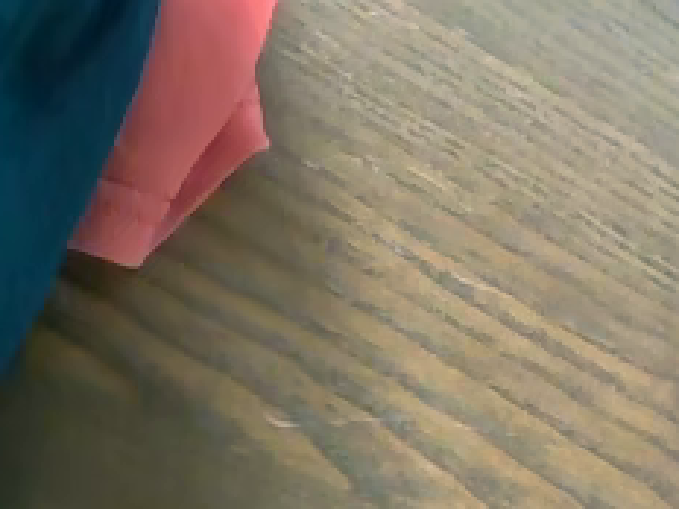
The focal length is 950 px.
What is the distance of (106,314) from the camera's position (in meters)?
0.227

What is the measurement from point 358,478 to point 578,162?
0.408 feet

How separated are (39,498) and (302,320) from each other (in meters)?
0.080

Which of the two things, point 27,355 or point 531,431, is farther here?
point 531,431

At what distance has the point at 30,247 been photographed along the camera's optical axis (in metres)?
0.189

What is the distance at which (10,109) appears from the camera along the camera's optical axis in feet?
0.625

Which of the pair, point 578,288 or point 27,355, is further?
point 578,288

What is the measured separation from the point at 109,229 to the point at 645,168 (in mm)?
181

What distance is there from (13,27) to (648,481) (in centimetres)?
21.2

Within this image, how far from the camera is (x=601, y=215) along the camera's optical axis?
11.79 inches

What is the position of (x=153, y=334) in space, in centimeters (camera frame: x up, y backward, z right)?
(-2.0, -23.0, -4.6)

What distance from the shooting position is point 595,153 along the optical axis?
1.002 ft

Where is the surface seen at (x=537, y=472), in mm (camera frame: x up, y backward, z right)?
(-61, -265, 55)

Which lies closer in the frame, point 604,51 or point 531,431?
point 531,431

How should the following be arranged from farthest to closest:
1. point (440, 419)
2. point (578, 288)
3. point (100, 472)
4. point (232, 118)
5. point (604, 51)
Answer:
1. point (604, 51)
2. point (578, 288)
3. point (440, 419)
4. point (232, 118)
5. point (100, 472)

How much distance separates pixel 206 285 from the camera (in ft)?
0.786

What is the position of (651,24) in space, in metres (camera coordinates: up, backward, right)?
(0.076, -0.331, 0.104)

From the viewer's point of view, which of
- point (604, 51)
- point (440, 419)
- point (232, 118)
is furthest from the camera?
point (604, 51)

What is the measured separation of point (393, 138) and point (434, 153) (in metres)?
0.013

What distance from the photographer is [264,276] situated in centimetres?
24.7

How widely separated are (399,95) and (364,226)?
1.71 inches

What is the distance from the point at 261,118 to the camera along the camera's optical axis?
24.7 centimetres

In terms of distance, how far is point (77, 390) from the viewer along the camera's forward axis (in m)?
0.219
